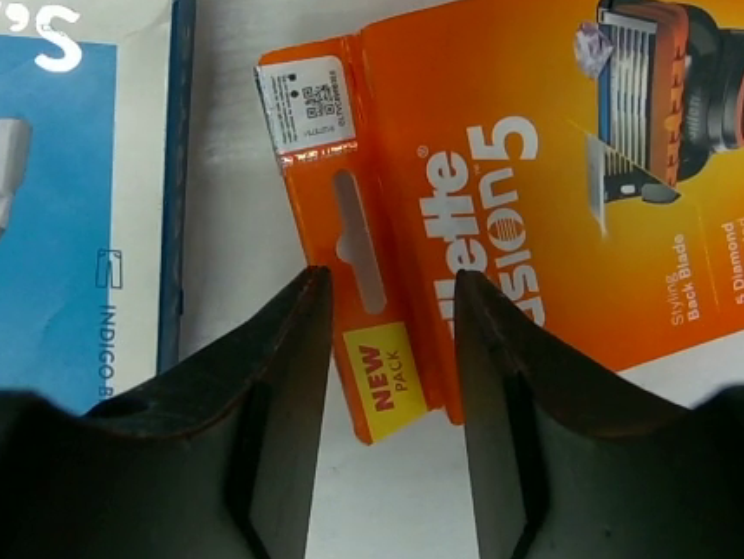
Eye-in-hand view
[request] After mirroring the image horizontally, which of the two has the smaller x coordinate, the blue pack near (18,80) or the orange pack near (687,146)?
[reply] The orange pack.
[request] Seen from the camera, does reaching the blue pack near (18,80) from its left put the hand between the orange pack near (687,146) and the blue pack near (18,80)?
[reply] No.
